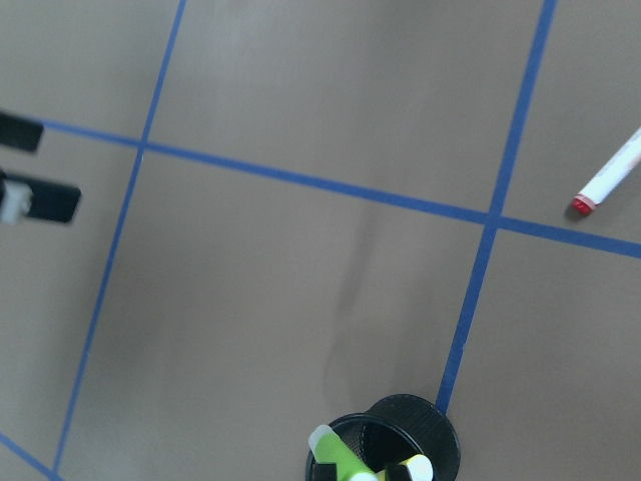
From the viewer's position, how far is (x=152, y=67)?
55.2 cm

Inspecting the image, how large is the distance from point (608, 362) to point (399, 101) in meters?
0.264

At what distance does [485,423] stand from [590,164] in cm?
21.0

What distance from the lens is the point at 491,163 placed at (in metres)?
0.374

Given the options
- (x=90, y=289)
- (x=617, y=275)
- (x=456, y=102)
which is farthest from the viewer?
(x=90, y=289)

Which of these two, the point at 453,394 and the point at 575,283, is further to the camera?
the point at 453,394

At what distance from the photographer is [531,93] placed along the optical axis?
1.206 feet

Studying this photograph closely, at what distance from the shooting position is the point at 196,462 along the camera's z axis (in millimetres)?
459

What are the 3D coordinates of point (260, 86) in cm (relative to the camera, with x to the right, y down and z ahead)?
(-6.2, -15.9, 48.1)

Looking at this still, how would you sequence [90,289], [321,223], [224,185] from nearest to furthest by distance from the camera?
[321,223] < [224,185] < [90,289]

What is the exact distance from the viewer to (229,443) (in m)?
0.446

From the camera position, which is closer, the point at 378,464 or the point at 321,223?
the point at 378,464

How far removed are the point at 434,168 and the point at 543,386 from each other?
0.620ft

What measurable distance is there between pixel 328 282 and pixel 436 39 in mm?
235

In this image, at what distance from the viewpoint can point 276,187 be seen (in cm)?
45.8

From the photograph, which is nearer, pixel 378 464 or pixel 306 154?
pixel 378 464

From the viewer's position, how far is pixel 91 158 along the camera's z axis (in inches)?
22.79

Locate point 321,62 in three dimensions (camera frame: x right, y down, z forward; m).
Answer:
(0.000, -0.173, 0.454)

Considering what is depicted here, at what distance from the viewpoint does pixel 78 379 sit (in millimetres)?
543

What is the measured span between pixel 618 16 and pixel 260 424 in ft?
1.481

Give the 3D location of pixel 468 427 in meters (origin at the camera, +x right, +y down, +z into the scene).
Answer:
(0.114, 0.146, 0.358)

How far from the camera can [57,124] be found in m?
0.616
